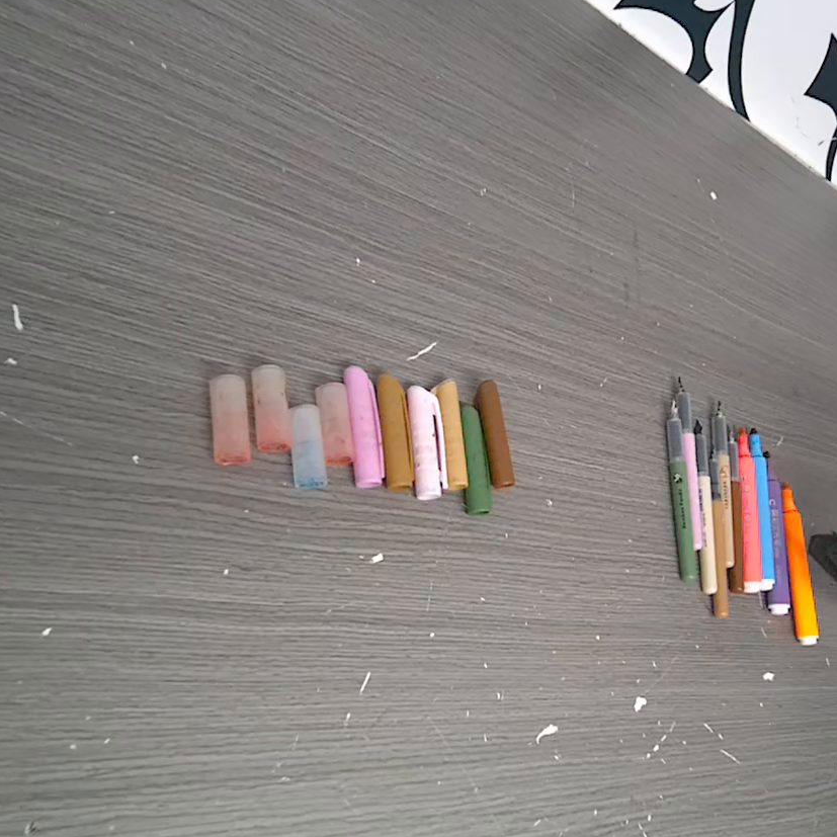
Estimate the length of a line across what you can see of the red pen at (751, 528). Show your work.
True span ≈ 10.7 cm
Edge pixels: (750, 447), (752, 592)
Span in pixels = √((752 - 750)² + (592 - 447)²) = 145 px
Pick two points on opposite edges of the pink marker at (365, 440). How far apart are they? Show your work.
True span ≈ 5.9 cm
Edge pixels: (358, 368), (370, 486)
Span in pixels = √((370 - 358)² + (486 - 368)²) = 119 px
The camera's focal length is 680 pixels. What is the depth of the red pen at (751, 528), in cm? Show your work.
Depth = focal length · true span / span in pixels = 680 · 10.7 / 145 = 50.2 cm
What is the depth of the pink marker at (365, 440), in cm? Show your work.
Depth = focal length · true span / span in pixels = 680 · 5.9 / 119 = 33.7 cm
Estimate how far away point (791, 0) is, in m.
0.600
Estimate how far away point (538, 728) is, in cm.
38.3
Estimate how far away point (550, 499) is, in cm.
42.2
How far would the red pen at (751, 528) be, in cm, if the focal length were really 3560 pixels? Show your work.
Depth = focal length · true span / span in pixels = 3560 · 10.7 / 145 = 262.7 cm
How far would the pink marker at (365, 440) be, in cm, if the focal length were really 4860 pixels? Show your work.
Depth = focal length · true span / span in pixels = 4860 · 5.9 / 119 = 241.0 cm
